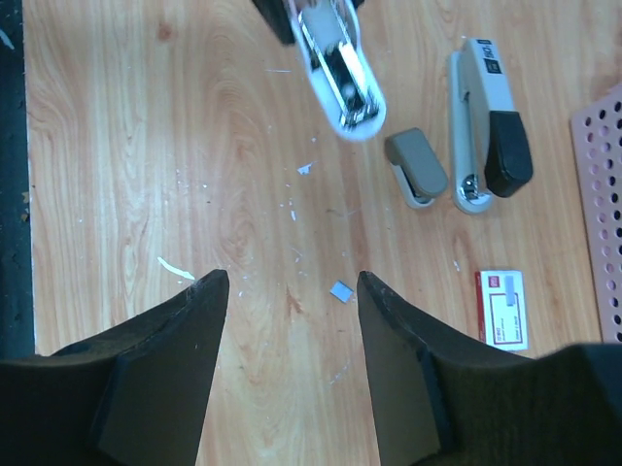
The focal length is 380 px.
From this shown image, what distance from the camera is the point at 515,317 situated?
324 mm

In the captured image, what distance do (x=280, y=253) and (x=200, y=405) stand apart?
0.211 meters

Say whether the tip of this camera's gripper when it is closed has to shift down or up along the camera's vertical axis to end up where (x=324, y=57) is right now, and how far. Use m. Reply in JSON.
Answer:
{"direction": "up", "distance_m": 0.094}

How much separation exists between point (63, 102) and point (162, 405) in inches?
12.75

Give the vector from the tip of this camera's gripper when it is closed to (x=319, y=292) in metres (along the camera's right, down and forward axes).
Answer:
(0.016, 0.033, 0.172)

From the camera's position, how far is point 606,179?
0.325 metres

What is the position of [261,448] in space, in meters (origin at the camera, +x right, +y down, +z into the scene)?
(-0.037, 0.175, 0.301)

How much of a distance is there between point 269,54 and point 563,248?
32.5 centimetres

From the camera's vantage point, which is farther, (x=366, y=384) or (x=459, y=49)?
(x=459, y=49)

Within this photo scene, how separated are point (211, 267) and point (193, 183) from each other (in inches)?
2.87

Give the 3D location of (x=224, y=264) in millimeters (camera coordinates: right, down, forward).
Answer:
(-69, 28, 314)

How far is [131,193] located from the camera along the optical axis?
0.312 metres

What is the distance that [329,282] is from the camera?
323 millimetres

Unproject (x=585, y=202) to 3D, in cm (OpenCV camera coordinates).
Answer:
(26.0, -2.6, 35.1)

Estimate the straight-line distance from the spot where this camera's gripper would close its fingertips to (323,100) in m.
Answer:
0.081

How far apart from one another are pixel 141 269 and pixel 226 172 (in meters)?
0.106

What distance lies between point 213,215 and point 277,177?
0.208 feet

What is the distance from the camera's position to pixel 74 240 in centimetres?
30.3

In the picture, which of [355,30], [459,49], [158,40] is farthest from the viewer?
[459,49]

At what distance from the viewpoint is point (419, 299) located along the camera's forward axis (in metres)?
0.330

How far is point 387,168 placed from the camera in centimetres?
34.1

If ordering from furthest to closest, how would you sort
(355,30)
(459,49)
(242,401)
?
(459,49) → (242,401) → (355,30)

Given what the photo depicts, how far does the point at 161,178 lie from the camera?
31.7cm

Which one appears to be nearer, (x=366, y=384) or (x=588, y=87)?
(x=366, y=384)

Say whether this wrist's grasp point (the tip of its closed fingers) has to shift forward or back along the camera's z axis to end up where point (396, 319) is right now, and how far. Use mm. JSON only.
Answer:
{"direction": "back", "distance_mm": 55}

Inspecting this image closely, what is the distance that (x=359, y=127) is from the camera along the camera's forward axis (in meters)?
0.170

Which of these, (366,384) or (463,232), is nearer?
(366,384)
